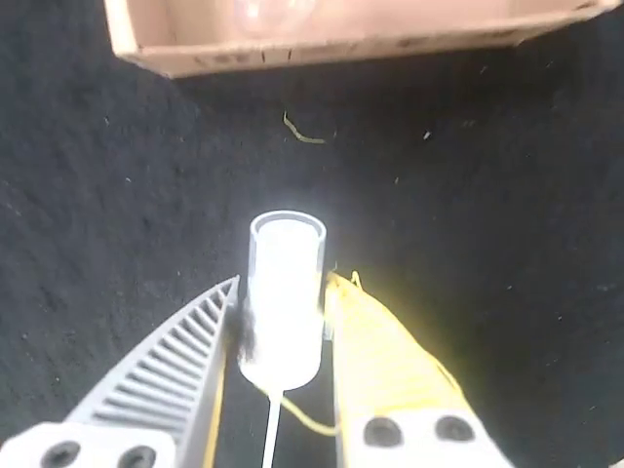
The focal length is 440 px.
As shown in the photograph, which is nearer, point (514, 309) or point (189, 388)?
point (189, 388)

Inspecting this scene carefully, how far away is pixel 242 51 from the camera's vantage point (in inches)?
6.25

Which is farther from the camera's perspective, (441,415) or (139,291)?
(139,291)

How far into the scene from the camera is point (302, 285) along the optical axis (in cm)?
11.4

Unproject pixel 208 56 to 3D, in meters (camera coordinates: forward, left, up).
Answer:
(0.161, 0.034, 0.062)

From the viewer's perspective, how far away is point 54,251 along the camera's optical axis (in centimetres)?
21.0

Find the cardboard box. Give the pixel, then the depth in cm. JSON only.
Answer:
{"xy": [322, 44], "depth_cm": 16.3}

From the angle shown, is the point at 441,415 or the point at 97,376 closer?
the point at 441,415

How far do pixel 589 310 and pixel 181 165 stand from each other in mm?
211

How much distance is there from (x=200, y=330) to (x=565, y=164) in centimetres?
18.8

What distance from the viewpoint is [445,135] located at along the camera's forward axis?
20.5cm

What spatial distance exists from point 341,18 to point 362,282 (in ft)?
0.395

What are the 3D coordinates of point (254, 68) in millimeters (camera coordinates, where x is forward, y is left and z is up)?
(197, 20, 70)

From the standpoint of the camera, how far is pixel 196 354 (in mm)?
98

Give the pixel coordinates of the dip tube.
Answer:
(271, 424)

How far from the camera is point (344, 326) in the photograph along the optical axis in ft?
0.365

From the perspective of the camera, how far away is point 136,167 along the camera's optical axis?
0.668 feet

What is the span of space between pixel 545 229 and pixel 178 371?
190 mm

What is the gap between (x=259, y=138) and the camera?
7.98 inches
